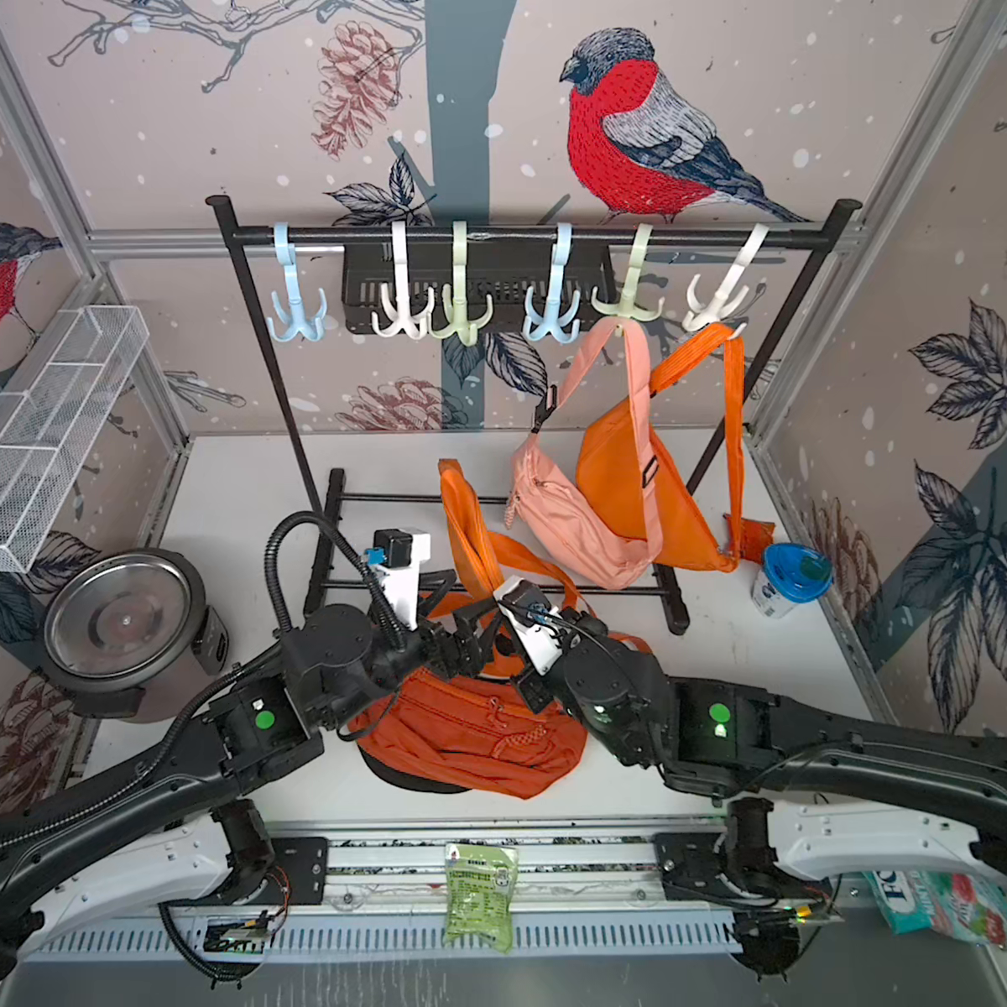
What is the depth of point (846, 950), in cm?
69.8
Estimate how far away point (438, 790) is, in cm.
79.9
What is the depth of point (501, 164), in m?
0.896
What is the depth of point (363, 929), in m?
0.714
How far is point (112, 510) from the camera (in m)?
1.160
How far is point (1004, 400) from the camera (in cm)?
68.8
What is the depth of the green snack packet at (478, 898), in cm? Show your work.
Actual span ≈ 8.0 cm
Endpoints: (444, 897), (512, 899)
Span in pixels = √((512 − 444)² + (899 − 897)²) = 68 px
Focal length ≈ 610 px
Distance from the camera = focal length × actual span ÷ span in pixels = 610 × 8.0 ÷ 68 = 71.8 cm
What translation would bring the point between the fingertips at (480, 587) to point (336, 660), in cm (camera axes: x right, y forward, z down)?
-12.5, -17.5, 2.7
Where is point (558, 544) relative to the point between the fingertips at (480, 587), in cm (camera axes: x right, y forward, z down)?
14.1, 29.1, -1.8
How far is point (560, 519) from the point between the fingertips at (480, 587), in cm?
32.6
